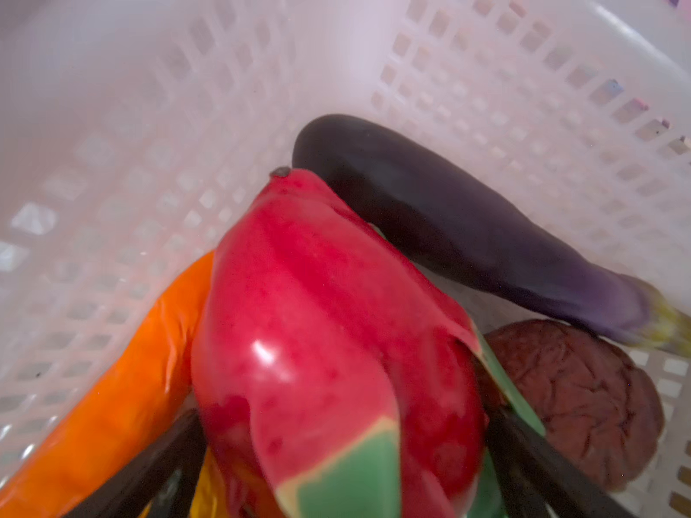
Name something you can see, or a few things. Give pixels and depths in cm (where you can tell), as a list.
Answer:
- orange carrot (120, 404): 8.6 cm
- purple eggplant (465, 225)

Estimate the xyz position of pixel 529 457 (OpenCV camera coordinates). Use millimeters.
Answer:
(48, 48, 75)

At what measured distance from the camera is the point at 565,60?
0.12m

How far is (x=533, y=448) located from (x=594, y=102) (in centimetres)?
13.6

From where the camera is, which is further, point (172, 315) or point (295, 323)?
point (172, 315)

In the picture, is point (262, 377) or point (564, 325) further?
point (564, 325)

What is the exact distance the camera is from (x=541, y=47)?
119 mm

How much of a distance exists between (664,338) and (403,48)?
18.4cm

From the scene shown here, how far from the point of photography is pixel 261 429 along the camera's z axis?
0.07m

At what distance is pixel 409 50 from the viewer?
144mm

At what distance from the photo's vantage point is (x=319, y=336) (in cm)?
7.2

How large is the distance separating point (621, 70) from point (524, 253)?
0.07 metres

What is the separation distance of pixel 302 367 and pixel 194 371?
0.122ft

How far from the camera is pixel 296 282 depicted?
3.02 inches

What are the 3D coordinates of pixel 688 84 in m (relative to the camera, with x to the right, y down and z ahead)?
(0.125, -0.060, 0.105)

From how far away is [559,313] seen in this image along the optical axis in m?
0.14

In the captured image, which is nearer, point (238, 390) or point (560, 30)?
point (238, 390)

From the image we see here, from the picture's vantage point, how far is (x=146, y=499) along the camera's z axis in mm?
65
